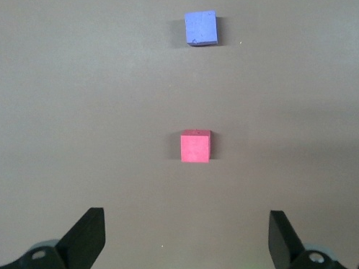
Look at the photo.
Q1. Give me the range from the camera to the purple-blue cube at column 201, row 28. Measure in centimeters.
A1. about 55.0 centimeters

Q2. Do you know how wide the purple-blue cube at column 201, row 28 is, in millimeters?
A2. about 63 millimeters

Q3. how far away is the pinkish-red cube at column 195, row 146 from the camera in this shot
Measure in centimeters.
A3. about 59.6 centimeters

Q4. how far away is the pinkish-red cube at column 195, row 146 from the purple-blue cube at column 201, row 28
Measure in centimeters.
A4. about 24.0 centimeters

